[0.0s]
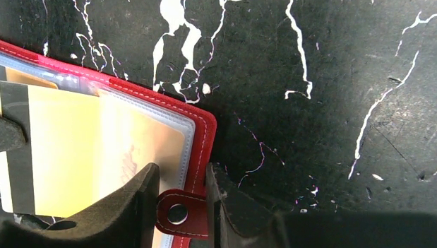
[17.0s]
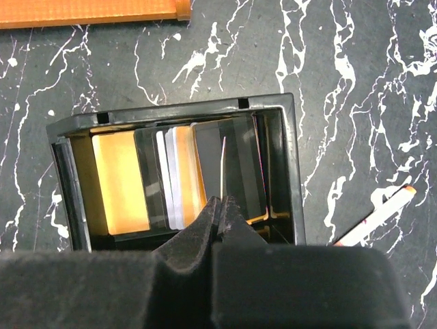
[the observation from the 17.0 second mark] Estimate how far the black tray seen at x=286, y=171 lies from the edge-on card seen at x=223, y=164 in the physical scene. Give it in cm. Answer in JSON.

{"result_cm": 6.8}

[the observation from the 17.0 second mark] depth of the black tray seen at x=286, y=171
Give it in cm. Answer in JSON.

{"result_cm": 21.1}

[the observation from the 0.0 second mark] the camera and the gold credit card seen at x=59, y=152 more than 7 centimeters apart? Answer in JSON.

{"result": true}

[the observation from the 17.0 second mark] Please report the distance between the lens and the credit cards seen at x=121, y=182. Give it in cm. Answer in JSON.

{"result_cm": 25.6}

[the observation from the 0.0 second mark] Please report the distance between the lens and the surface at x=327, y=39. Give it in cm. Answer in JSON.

{"result_cm": 11.4}

